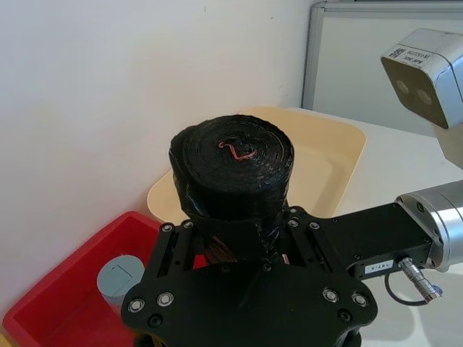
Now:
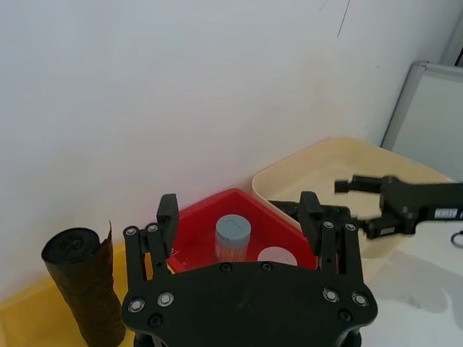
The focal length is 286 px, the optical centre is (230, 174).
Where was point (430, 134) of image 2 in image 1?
[345, 78]
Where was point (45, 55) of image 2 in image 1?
out of view
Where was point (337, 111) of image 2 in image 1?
[239, 79]
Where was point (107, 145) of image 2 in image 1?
out of view
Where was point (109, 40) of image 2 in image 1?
out of view
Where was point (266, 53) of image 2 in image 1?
[103, 30]
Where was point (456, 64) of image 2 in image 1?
[355, 0]
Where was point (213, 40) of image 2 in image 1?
out of view
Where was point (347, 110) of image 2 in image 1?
[251, 74]
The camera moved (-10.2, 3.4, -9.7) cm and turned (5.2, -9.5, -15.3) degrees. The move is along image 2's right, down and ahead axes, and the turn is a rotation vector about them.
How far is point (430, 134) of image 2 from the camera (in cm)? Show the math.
In image 1: (345, 78)
Lens distortion: small
With the camera's turn undone = (345, 78) rotated by (-5.2, 9.5, 15.3) degrees = (421, 141)
Shift in x = 421 - 430 = -9 px, too small to triangulate
Estimated depth ~ 101.2 cm
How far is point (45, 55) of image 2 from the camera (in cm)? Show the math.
In image 1: out of view, so can't triangulate
Estimated depth ~ 25.0 cm
